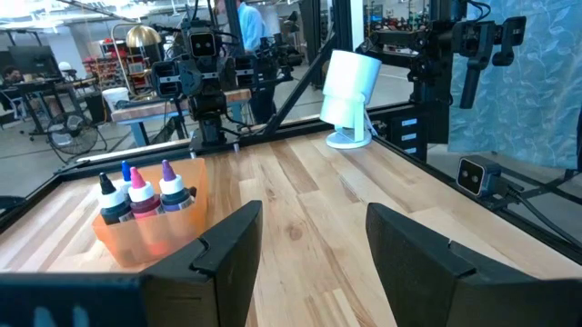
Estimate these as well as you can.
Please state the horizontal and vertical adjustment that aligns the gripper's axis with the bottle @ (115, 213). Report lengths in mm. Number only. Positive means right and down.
[-223, 117]
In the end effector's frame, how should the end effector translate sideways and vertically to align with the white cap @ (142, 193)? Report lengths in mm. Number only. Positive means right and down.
[-192, 96]
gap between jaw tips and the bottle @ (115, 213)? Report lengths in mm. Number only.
330
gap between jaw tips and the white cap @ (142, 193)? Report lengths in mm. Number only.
309
